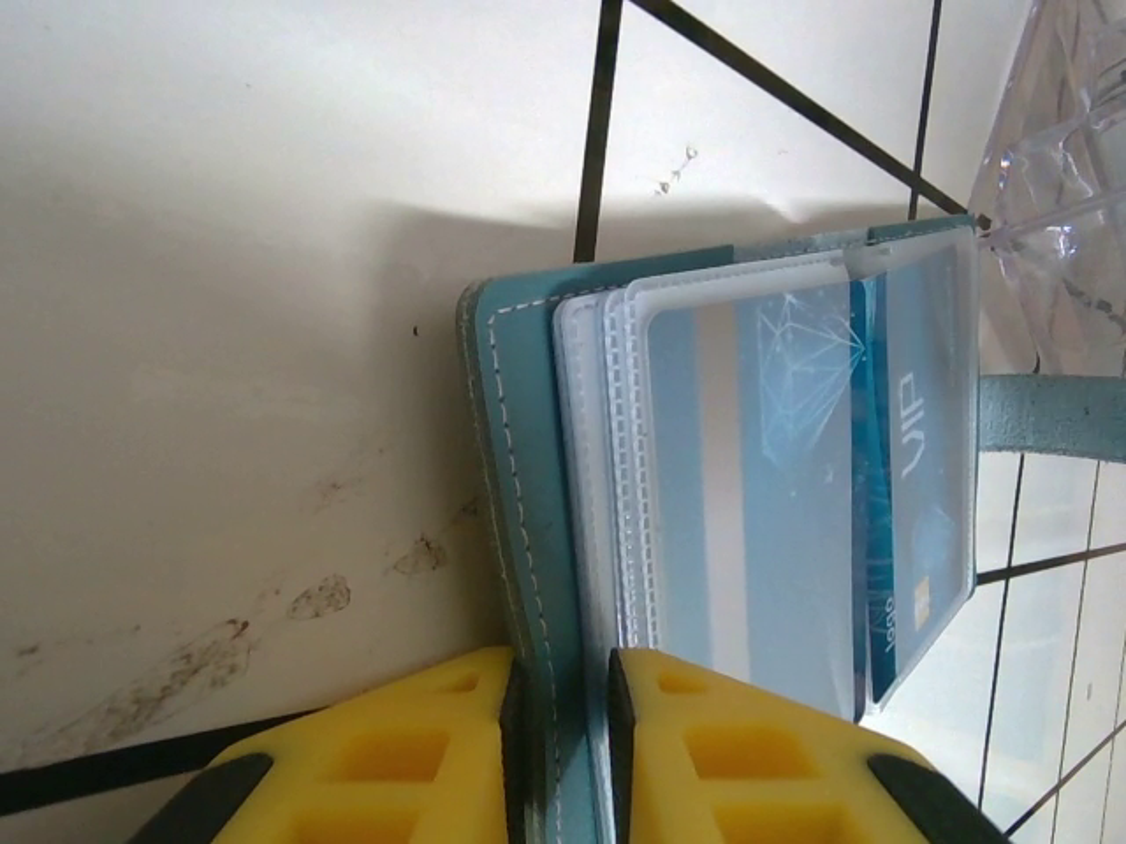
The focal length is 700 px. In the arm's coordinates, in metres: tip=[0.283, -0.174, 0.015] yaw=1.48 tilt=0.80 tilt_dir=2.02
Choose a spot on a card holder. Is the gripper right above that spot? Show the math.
Card holder: pixel (502, 530)
Going straight down, the gripper lands at: (570, 679)
Gap right in the image ≈ -0.014 m
Gap up in the image ≈ 0.024 m
Image right, in the arm's axes = (cos(yaw), sin(yaw)) = (cos(1.48), sin(1.48)) = (0.091, 0.996)
Image up, in the arm's axes = (-sin(yaw), cos(yaw)) = (-0.996, 0.091)
Move = gap right * image right + gap up * image up = -0.014 * (0.091, 0.996) + 0.024 * (-0.996, 0.091) = (-0.025, -0.012) m
New position = tip + move = (0.283, -0.174) + (-0.025, -0.012) = (0.258, -0.186) m
Distance to move = sqrt((-0.025)^2 + (-0.012)^2) = 0.028 m
Lined up (within 0.02 m)? 0.028 >= 0.02, so no
